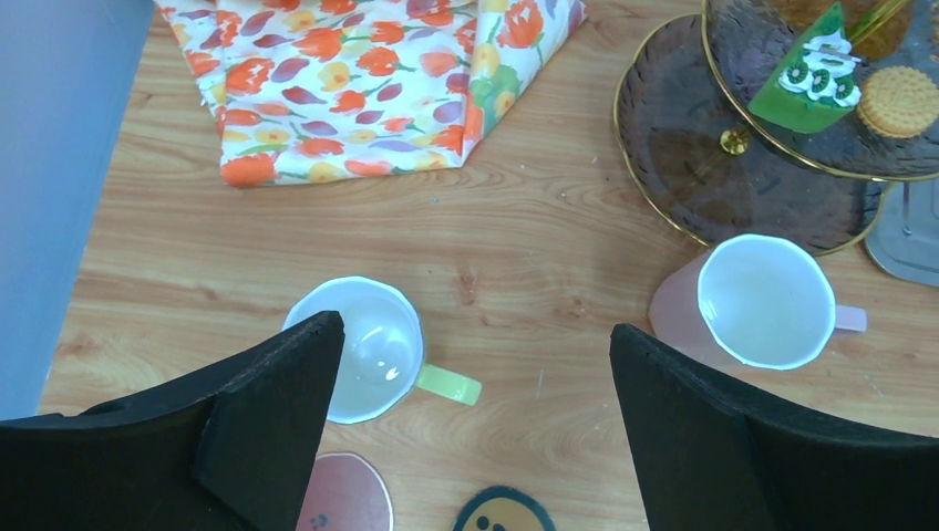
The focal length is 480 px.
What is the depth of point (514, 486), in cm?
36.0
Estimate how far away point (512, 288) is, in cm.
39.5
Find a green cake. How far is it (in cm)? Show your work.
Location: (806, 96)
Endpoints: (787, 52), (856, 103)
Size in the image = √((856 - 787)² + (103 - 52)²) = 86 px
Actual size ≈ 5.0 cm
Distance = focal length · actual size / size in the image = 480 · 5.0 / 86 = 27.9 cm
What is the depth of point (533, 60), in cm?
41.7
